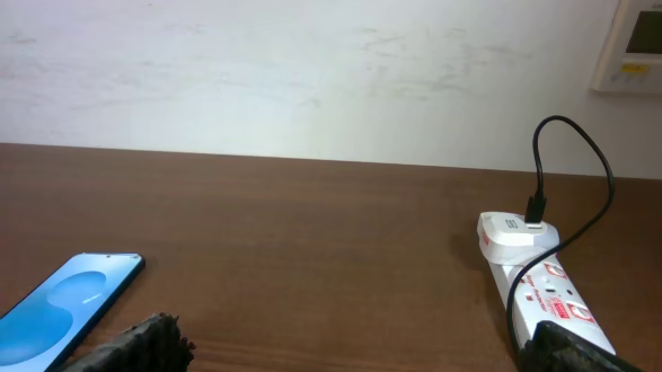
<question>Printed on a clear overhead transparency and flipped over, which side of the white adapter at <514, 241> would the phone at <46, 326> show up on, right or left?</question>
<answer>right</answer>
<question>If this photo were flipped left-to-right, would the phone at <46, 326> be to the right or left of the white adapter at <514, 241>?</question>
<answer>right</answer>
